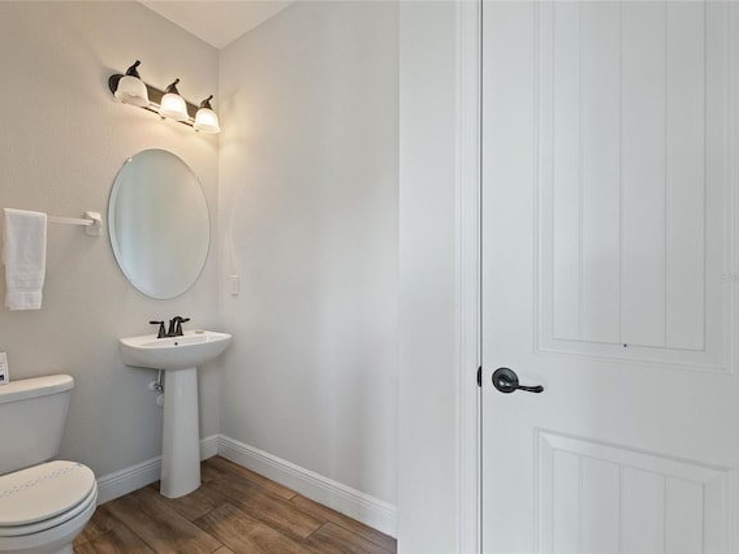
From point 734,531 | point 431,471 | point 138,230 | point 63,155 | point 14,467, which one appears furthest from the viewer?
point 138,230

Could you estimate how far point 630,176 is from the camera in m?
0.91

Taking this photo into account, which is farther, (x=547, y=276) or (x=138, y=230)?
(x=138, y=230)

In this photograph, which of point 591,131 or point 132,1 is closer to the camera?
point 591,131

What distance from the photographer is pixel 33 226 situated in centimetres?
152

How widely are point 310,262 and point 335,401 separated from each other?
29.0 inches

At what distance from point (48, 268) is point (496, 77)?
205cm

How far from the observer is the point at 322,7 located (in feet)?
6.29

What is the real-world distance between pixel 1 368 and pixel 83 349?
0.32m

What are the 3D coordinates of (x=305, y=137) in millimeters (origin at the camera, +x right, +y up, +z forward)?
(-355, 760, 1973)

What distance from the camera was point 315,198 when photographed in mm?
1932

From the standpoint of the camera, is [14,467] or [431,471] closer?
[431,471]

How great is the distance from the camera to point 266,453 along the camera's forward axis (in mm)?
2140

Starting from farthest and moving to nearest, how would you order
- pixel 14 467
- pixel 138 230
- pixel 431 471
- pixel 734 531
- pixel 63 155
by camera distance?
pixel 138 230 > pixel 63 155 > pixel 14 467 > pixel 431 471 > pixel 734 531

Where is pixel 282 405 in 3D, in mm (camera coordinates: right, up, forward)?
(-501, -738, 2076)

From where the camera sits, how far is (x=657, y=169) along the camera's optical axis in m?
0.89

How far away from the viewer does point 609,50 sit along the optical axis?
93 centimetres

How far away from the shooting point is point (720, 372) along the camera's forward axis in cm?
82

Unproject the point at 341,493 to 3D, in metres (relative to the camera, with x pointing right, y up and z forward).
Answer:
(-0.14, -1.08, 1.82)

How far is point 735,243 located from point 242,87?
2439 mm

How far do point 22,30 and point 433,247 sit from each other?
210 centimetres

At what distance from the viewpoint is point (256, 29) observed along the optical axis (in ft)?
7.24

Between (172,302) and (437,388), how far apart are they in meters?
1.75
